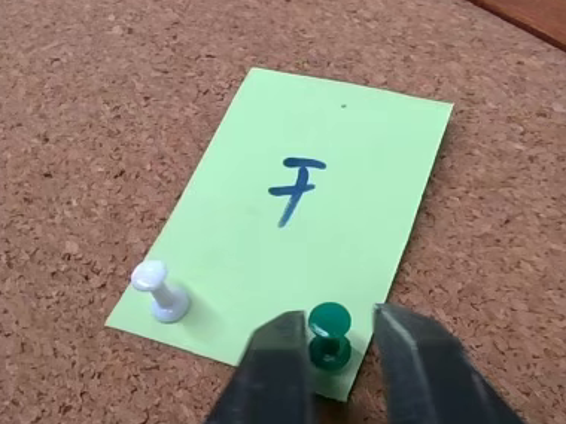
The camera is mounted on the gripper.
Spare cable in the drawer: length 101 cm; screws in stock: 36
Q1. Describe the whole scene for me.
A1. A sheet of paper sits at an angle on a brown speckled cork surface, with a mark handwritten on it. Two pushpins stand near its lower edge, one on the left and one on the right. Blurry dark gripper fingers come in from the bottom, close to the pin on the right, and a strip of brown edging shows in the top right corner.

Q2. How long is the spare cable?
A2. 101 cm

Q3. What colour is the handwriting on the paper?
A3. Dark blue

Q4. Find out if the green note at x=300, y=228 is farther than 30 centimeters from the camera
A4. No.

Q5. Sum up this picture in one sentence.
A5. A piece of paper with a handwritten mark lies on a cork surface with two pushpins in it, and dark gripper fingers reach in from the bottom edge.

